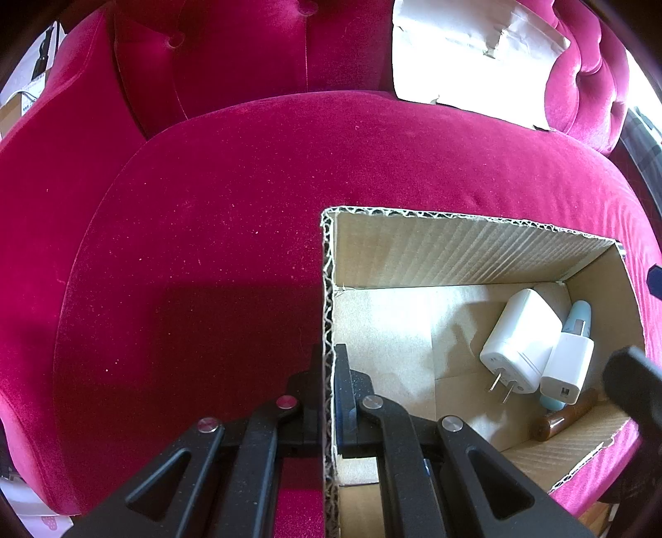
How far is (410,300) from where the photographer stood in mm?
156

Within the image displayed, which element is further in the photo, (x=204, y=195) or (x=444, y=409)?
(x=204, y=195)

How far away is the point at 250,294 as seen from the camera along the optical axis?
19.3cm

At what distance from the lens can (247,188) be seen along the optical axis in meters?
0.233

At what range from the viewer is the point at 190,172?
0.837ft

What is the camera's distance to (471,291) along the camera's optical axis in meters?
0.155

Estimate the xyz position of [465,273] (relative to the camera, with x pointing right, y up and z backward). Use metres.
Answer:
(0.085, 0.003, -0.143)

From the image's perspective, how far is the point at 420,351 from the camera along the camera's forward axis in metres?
0.144

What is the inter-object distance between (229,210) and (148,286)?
111 mm

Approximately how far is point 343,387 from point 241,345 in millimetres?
123

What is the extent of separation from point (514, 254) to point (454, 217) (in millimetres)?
61

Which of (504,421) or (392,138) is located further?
(392,138)

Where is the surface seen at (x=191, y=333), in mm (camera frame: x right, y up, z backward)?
(-112, -45, -183)

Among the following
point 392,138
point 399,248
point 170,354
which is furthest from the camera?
point 392,138

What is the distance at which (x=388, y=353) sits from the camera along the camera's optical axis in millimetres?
146

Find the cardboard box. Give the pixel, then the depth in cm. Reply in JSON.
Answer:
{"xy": [467, 244], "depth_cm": 11.8}

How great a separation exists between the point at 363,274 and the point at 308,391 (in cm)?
8.2

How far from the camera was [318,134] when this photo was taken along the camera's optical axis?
0.846 feet
